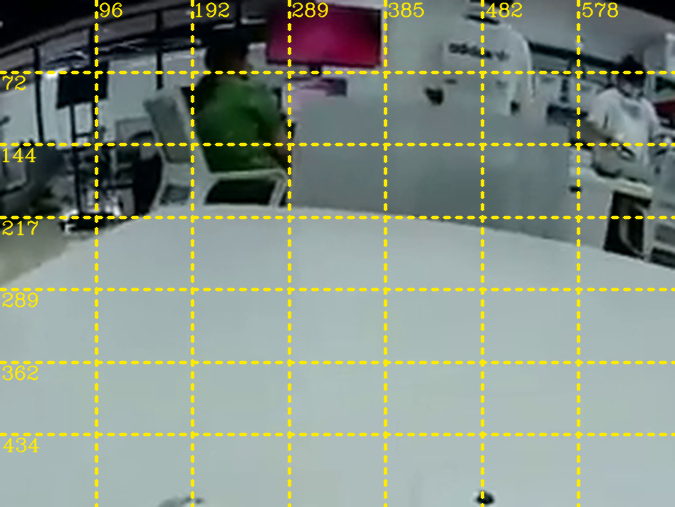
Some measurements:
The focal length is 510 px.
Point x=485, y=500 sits 0.211 m from the camera.
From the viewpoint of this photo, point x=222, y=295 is 0.444 m away.
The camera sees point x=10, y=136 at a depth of 4.858 m.
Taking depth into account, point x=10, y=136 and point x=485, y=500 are 6.162 m apart.
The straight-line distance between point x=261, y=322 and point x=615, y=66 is 4.538 m.
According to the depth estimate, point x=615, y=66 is 3.752 m from the camera.
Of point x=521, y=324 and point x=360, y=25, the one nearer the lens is point x=521, y=324.
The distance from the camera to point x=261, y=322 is 0.391 m.
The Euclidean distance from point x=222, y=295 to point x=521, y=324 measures 0.264 m.
